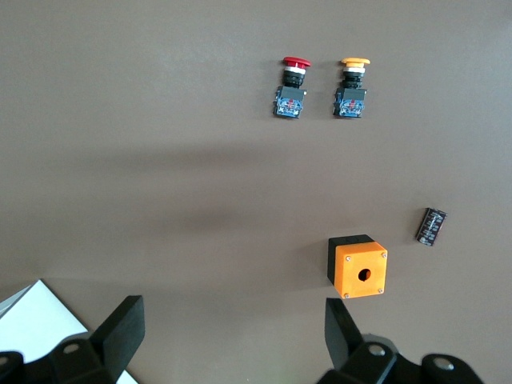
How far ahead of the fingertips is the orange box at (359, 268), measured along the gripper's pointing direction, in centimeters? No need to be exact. 30 centimeters
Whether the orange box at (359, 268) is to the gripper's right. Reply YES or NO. YES
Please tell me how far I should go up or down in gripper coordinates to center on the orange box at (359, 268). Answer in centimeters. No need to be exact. 9 centimeters down
